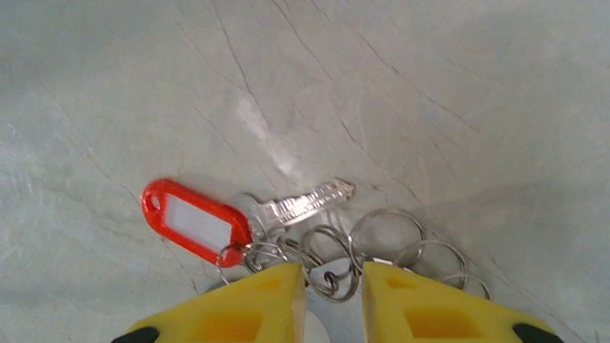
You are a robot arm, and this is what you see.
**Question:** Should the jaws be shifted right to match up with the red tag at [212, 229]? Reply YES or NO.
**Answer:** NO

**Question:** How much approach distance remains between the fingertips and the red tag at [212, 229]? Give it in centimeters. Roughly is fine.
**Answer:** 5 cm

